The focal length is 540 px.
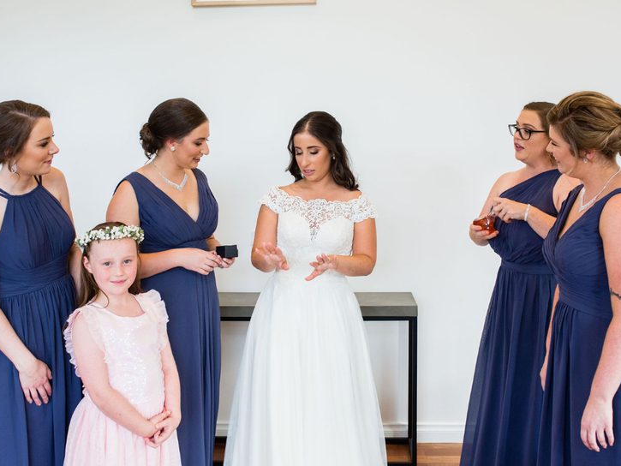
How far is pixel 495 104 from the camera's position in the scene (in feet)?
10.6

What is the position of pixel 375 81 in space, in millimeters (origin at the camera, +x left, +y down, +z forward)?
(-389, -905, 3252)

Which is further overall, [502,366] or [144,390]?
[502,366]

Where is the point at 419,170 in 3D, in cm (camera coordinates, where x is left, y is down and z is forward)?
(-66, -38, 331)

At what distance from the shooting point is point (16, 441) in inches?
79.2

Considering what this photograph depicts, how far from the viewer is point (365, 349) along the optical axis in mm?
2512

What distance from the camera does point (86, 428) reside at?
196 cm

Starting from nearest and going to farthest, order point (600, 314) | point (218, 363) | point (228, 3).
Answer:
1. point (600, 314)
2. point (218, 363)
3. point (228, 3)

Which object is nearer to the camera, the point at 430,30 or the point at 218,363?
the point at 218,363

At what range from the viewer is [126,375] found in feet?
6.38

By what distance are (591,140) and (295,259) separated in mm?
1294

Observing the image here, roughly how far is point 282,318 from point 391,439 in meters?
1.50

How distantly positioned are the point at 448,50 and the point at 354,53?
0.56 meters

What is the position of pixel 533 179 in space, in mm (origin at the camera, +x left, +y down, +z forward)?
(-1018, -245, 2486)

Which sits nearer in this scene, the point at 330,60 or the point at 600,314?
the point at 600,314

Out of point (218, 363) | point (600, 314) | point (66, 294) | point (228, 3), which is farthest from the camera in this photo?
point (228, 3)

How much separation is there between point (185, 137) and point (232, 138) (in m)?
1.01

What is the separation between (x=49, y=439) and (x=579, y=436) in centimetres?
191

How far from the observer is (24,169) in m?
2.01

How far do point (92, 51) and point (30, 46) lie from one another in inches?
14.8

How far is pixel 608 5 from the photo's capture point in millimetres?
3178

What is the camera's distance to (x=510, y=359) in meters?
2.42

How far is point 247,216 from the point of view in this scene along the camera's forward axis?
3379 millimetres
